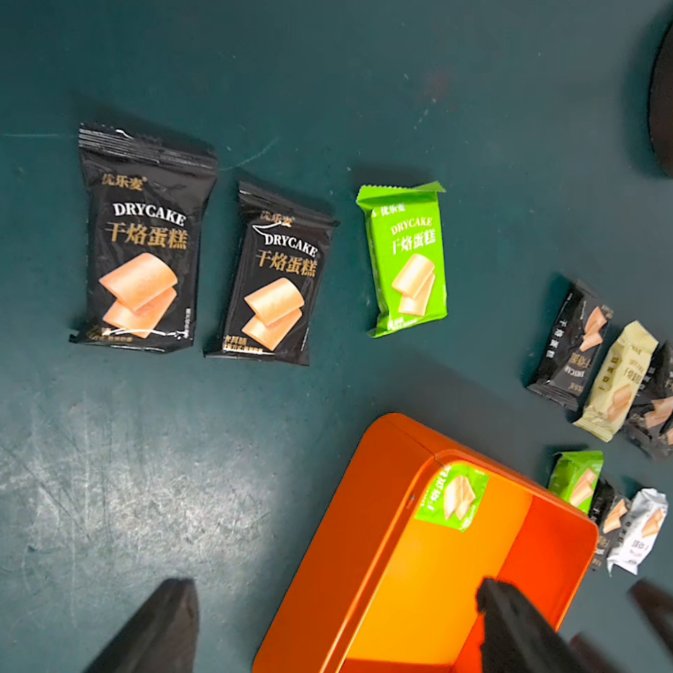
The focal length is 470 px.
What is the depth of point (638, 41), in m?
0.31
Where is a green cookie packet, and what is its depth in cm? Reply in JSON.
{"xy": [576, 472], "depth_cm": 37.0}
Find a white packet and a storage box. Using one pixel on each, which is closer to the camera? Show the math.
White packet: at (641, 524), depth ≈ 43.6 cm
Storage box: at (367, 667), depth ≈ 32.7 cm
Depths: 32.7 < 43.6
Answer: storage box
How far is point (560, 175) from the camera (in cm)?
30.6
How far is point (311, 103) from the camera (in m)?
0.22
